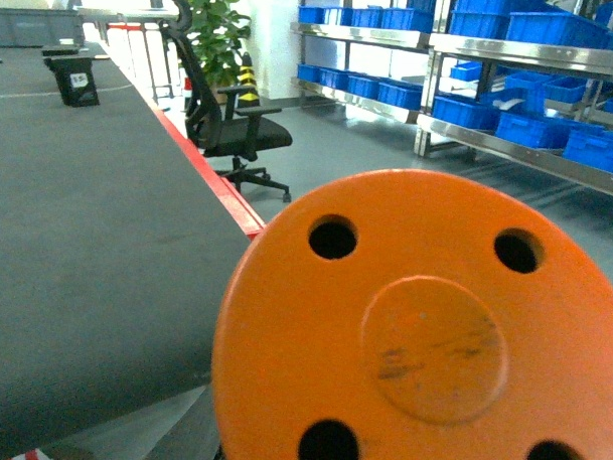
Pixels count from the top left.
Depth estimate for point <556, 335>, please.
68 mm.
Distance from point <95, 264> to point <389, 413>?
534 mm.
Is the distance from the camera to point <241, 221> greater than the distance to point <389, 413>? Return a boolean.
True
Depth-wise, which is further back, point <184, 370> or point <95, 264>?
Point <95, 264>.
Quick one: point <97, 347> or point <341, 285>, which is farther out from the camera?
Point <97, 347>.
